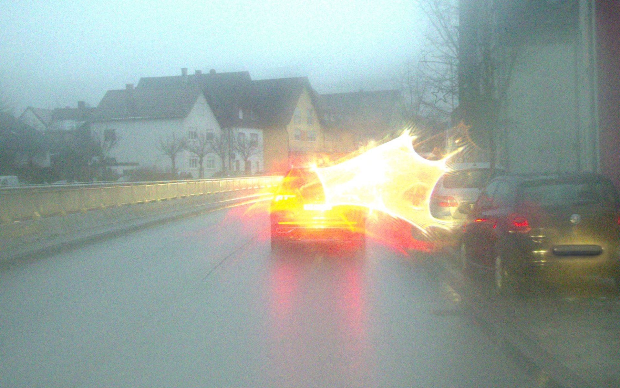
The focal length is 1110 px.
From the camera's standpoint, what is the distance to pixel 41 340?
9.98 m

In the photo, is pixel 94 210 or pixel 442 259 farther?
pixel 94 210

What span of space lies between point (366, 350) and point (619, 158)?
15.7 m

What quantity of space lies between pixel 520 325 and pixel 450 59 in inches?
322

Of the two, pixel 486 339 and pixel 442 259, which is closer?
pixel 486 339

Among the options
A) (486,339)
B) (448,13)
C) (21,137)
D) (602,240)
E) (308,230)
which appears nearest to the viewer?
(486,339)

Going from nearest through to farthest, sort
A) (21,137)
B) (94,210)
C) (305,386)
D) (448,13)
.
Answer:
(305,386)
(448,13)
(94,210)
(21,137)

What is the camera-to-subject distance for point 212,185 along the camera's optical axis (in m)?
45.9

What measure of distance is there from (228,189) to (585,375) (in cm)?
4203

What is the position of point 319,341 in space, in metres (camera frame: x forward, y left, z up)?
(10.12, -0.11, -1.37)

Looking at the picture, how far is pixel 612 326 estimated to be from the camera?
10615 mm

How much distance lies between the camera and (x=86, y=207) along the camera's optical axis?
1013 inches

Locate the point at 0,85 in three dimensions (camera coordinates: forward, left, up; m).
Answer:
(76.16, 21.19, 7.16)

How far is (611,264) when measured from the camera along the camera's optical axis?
12.4 meters

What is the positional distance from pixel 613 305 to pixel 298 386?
559 cm

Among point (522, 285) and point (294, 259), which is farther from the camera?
point (294, 259)

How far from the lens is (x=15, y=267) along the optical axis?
652 inches

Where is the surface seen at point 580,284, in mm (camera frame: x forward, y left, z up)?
(12403, -3052, -1047)

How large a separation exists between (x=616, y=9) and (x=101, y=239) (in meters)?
12.0

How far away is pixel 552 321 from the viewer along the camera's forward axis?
11.2m

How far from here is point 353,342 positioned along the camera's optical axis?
32.7 feet

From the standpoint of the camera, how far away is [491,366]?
8950mm

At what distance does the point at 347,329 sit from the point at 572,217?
3302 millimetres
